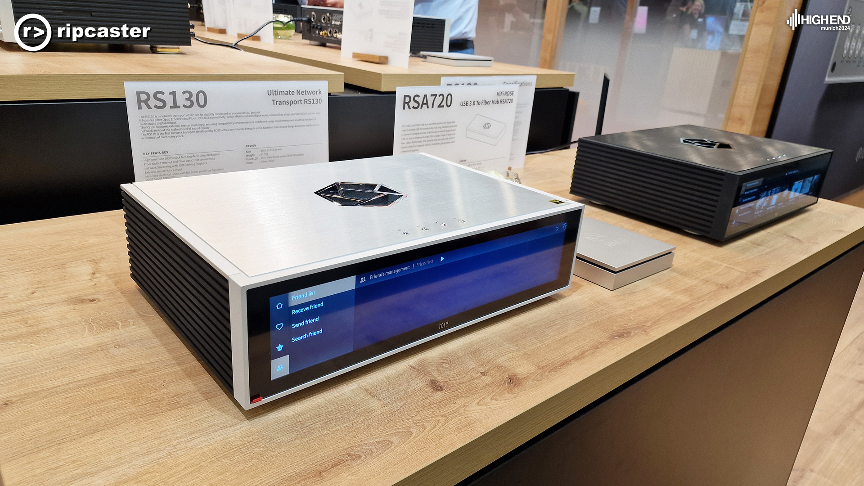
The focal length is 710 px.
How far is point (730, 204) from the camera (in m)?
1.150
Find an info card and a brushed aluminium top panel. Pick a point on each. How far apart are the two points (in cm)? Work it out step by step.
Info card: pixel (225, 126), depth ≈ 112.8 cm
Brushed aluminium top panel: pixel (328, 227), depth ≈ 78.5 cm
Gap across the image ≈ 27.3 cm
Depth gap = 112.8 − 78.5 = 34.3 cm
Straight-line distance = √(gap across the image² + depth gap²) = √(27.3² + 34.3²) = 43.8 cm
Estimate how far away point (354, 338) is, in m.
0.755
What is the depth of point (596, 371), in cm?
81.9
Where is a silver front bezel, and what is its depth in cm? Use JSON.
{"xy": [305, 270], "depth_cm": 68.3}
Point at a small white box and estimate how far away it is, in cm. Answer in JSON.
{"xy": [618, 255], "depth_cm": 104.8}
